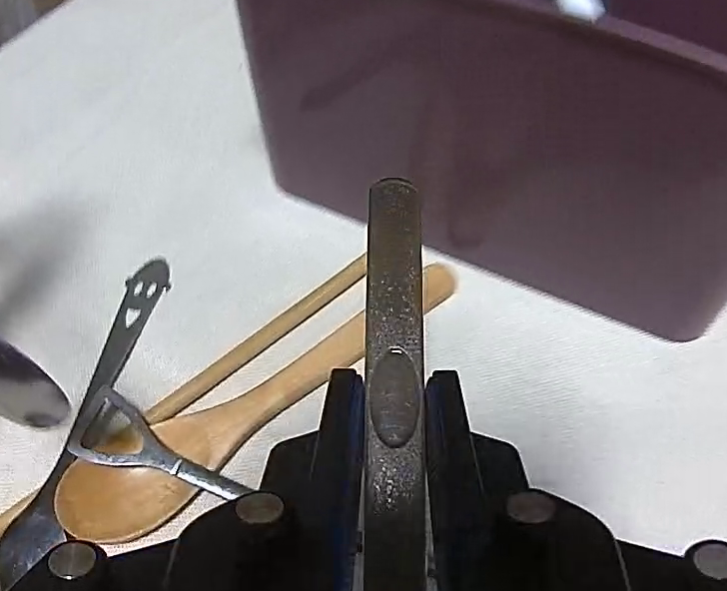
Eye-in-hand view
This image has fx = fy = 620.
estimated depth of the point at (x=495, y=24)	5.2 inches
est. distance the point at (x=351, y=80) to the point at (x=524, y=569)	5.5 inches
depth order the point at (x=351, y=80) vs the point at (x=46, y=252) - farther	the point at (x=46, y=252)
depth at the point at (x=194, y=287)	8.2 inches
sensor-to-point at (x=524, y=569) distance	2.9 inches
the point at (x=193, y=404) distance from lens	7.1 inches
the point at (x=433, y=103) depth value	6.4 inches
